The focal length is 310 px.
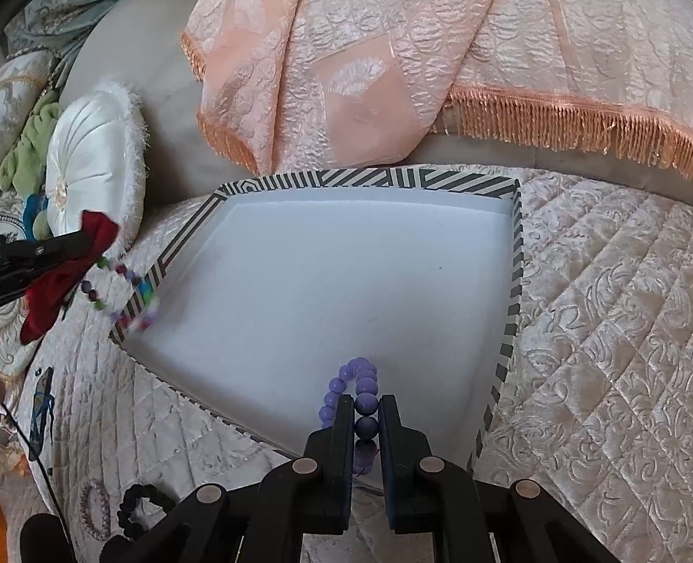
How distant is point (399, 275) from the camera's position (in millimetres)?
222

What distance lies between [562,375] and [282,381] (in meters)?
0.18

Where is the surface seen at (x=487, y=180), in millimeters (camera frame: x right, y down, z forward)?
(110, -84, 221)

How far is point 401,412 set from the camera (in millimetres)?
157

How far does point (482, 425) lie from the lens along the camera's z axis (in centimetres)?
12.9

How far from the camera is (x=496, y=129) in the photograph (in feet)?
0.81

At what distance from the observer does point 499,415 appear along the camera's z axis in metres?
0.14

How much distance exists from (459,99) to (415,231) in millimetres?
143

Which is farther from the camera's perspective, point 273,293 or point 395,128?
point 395,128

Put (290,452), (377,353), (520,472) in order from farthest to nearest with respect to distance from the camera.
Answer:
(377,353) > (290,452) > (520,472)

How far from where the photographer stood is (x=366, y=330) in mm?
200

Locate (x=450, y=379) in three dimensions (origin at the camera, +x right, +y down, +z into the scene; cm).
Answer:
(5.9, 5.4, 16.1)

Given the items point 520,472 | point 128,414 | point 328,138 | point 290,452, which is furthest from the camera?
point 328,138

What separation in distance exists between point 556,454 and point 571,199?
22.8 centimetres

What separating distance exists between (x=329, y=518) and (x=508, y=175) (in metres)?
0.32

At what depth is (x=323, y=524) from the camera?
5.8 centimetres

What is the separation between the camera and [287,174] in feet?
1.01

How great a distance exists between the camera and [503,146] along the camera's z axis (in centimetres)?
26.7

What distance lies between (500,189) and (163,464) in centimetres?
34.3

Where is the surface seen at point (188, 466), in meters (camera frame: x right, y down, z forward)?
(-0.117, 0.128, 0.172)

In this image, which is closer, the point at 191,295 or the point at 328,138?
the point at 191,295

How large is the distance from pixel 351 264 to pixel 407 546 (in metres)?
0.20

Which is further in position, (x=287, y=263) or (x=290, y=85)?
(x=290, y=85)
